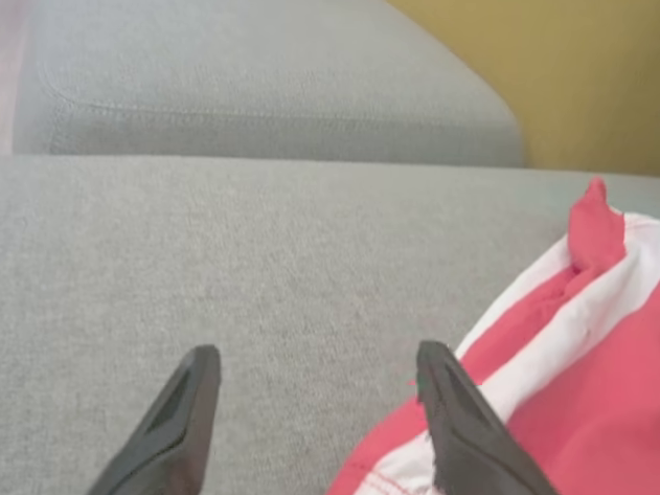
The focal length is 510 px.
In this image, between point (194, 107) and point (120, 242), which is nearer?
point (120, 242)

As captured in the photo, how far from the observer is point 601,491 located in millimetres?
147

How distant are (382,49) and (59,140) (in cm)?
37.7

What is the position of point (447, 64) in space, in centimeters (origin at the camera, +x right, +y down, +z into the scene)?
(14.9, -23.2, 69.2)

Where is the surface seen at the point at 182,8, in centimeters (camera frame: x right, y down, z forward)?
(-16.2, -25.9, 58.8)

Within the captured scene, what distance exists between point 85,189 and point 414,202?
196 mm

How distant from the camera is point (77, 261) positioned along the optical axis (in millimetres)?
230

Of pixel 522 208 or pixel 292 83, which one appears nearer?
pixel 522 208

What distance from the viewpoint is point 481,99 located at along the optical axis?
64.1cm

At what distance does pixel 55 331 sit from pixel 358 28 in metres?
0.584

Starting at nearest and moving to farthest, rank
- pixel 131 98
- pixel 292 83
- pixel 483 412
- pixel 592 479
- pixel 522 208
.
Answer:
1. pixel 483 412
2. pixel 592 479
3. pixel 522 208
4. pixel 131 98
5. pixel 292 83

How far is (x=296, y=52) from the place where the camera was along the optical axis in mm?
569

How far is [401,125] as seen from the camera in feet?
1.833

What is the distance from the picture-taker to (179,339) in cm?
20.1

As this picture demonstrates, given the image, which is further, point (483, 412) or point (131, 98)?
point (131, 98)

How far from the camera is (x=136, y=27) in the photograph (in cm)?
54.0

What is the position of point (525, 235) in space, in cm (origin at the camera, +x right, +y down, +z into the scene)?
(12.1, -0.7, 32.4)

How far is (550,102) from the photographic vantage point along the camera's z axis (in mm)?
670

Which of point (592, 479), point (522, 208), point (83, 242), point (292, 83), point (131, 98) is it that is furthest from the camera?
point (292, 83)

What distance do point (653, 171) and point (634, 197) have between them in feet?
0.923

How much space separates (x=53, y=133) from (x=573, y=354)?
0.449 m

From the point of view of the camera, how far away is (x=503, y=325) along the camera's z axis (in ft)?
0.709

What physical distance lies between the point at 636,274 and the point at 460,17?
26.42 inches
